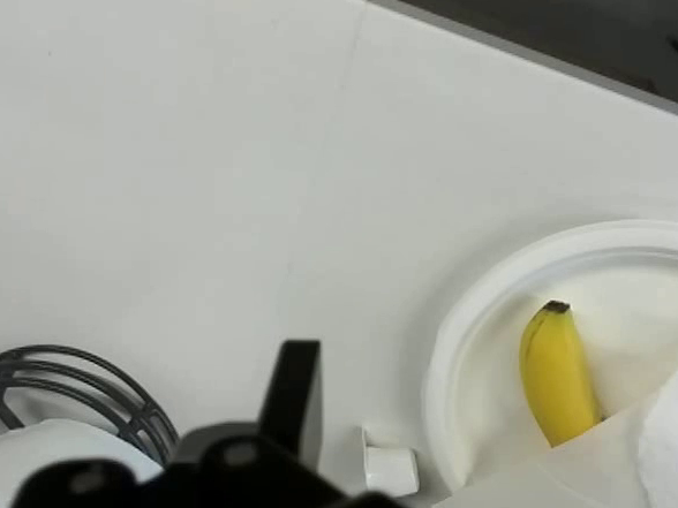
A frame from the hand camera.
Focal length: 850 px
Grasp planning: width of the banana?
~35 mm.
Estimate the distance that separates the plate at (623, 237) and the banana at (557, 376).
~80 mm.
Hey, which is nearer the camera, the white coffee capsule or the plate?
The plate.
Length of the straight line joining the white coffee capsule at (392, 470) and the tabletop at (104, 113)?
~259 mm.
